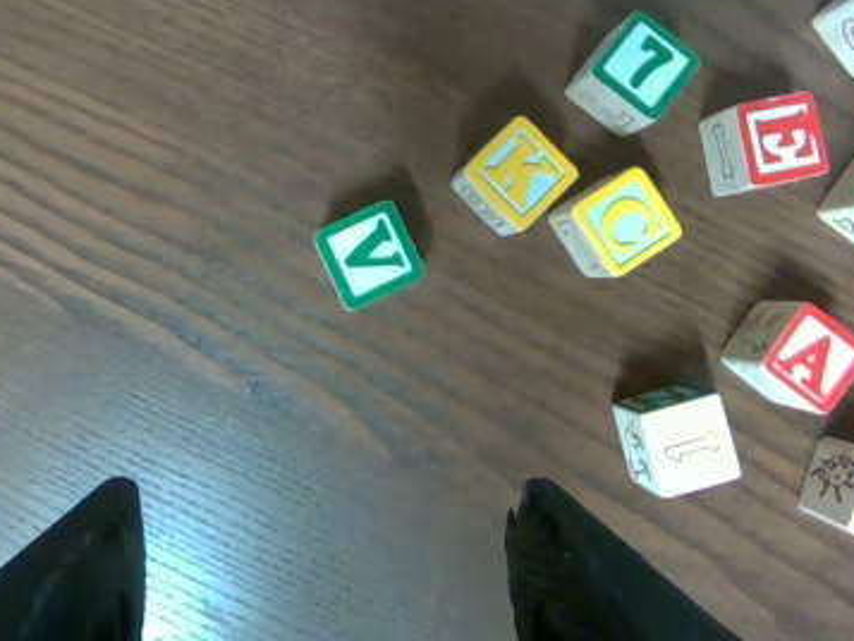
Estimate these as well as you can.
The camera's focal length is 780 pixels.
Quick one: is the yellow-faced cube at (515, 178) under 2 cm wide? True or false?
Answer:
false
